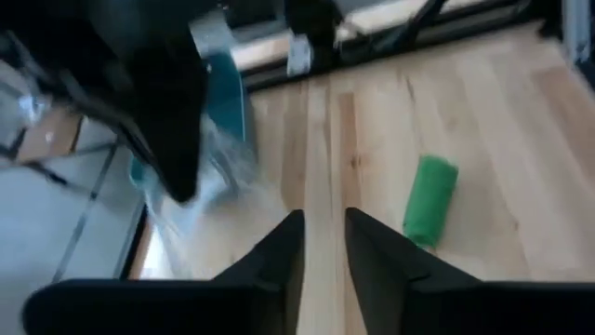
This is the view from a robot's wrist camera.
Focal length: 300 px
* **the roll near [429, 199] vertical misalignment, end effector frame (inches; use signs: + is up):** -4.1
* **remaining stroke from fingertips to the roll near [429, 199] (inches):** 9.4
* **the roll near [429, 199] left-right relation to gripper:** right
